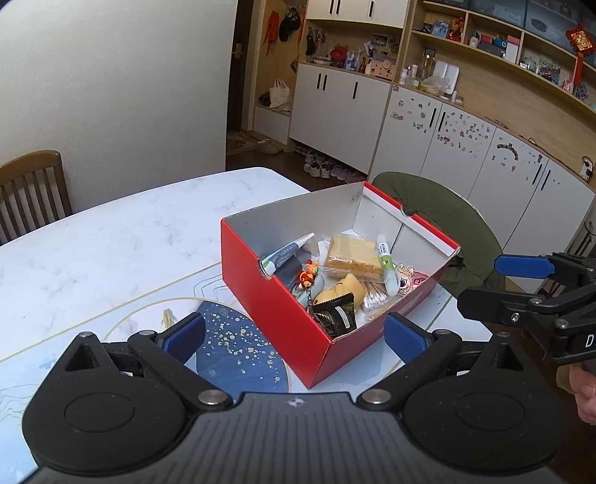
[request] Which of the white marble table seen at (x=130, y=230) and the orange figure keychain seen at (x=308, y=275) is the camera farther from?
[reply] white marble table
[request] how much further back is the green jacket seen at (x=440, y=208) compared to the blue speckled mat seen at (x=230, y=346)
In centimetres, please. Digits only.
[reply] 35.6
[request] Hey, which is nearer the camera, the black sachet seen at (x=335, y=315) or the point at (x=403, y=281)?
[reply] black sachet seen at (x=335, y=315)
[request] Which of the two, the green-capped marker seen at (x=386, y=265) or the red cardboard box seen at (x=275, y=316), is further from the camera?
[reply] green-capped marker
